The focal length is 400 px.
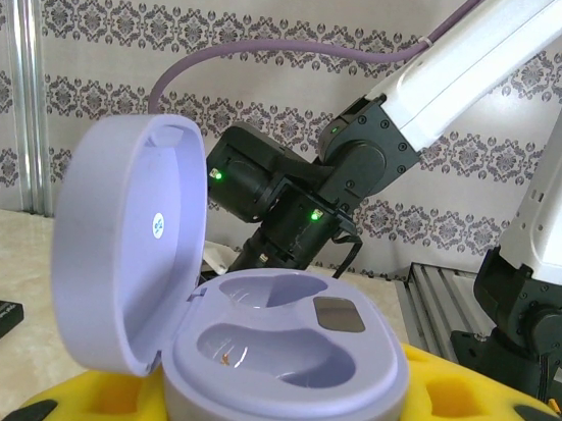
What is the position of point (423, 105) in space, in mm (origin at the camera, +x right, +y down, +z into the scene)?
(107, -79, 300)

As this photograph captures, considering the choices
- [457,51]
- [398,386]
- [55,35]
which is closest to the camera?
[398,386]

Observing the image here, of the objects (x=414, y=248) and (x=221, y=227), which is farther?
(x=221, y=227)

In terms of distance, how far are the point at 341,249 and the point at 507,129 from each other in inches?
13.08

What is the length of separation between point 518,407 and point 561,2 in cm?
32.0

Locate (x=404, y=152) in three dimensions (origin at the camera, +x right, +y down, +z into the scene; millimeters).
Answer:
(94, -45, 308)

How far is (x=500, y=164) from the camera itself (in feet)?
2.124

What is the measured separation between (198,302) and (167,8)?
69.1cm

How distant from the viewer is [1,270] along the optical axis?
20.52 inches

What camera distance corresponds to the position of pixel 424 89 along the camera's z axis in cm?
29.8

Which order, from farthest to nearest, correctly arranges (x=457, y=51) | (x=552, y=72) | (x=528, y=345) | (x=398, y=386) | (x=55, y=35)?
(x=55, y=35), (x=552, y=72), (x=528, y=345), (x=457, y=51), (x=398, y=386)

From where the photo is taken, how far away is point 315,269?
69.4 cm

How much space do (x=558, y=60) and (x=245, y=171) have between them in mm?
553

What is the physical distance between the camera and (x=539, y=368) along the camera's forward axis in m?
0.368

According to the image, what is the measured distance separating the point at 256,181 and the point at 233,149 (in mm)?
32

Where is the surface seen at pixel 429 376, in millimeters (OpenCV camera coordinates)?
(26, 29, 70)

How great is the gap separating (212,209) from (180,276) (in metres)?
0.660

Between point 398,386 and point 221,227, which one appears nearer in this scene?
point 398,386

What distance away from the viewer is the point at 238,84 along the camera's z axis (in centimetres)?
67.3

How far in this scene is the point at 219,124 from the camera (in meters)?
0.698

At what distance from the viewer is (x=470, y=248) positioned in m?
0.693

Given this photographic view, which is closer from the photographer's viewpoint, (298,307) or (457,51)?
(298,307)

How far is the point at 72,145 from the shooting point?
75.4cm
